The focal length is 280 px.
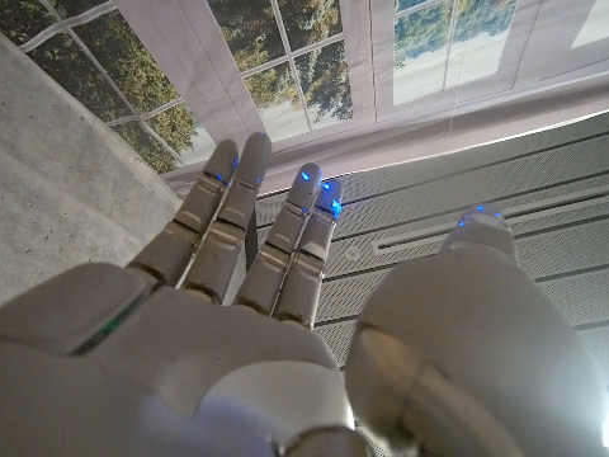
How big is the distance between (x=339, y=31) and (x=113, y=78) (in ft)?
1.598

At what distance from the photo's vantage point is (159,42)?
553 mm

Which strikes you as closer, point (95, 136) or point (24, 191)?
point (24, 191)

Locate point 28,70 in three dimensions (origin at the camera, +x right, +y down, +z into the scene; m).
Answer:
(-0.557, -0.294, 0.547)

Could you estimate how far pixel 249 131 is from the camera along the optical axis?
29.85 inches

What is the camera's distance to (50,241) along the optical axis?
518 millimetres

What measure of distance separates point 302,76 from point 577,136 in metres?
1.528

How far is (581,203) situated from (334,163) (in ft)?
4.221

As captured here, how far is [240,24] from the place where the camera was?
554 millimetres

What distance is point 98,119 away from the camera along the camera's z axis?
0.682m

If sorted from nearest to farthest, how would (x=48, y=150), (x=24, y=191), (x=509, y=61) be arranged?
1. (x=24, y=191)
2. (x=48, y=150)
3. (x=509, y=61)

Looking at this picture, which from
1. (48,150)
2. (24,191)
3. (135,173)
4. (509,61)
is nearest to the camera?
(24,191)

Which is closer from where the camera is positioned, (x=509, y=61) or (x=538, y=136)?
(x=509, y=61)

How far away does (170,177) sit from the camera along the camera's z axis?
0.862 metres

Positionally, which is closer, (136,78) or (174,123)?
(136,78)

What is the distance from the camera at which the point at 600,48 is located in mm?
690

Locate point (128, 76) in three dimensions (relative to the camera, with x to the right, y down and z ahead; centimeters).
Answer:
(-38.0, -30.1, 59.8)

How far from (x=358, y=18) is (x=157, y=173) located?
25.62 inches

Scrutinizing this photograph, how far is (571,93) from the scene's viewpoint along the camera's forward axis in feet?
2.536

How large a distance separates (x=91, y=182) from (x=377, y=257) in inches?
48.51

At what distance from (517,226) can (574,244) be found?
20.9 centimetres

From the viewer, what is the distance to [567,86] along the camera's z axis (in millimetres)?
756

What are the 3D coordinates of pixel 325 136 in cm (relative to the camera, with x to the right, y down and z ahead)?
(5.5, -23.4, 79.9)
